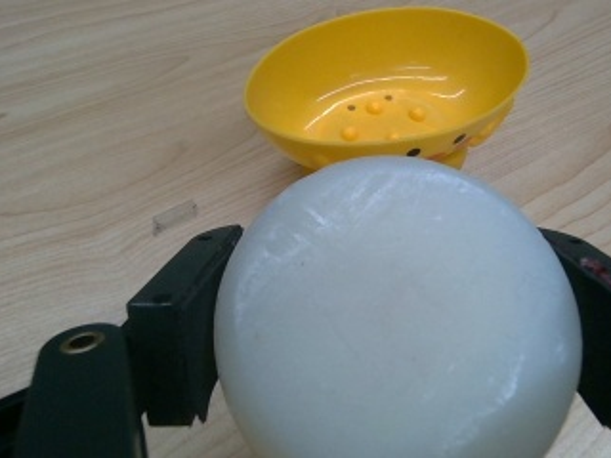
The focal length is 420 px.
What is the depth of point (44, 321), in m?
0.165
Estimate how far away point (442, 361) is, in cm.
6.5
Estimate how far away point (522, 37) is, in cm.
27.9
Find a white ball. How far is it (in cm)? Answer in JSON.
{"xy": [400, 329], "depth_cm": 6.7}
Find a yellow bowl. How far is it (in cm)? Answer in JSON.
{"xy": [394, 81], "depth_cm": 20.6}
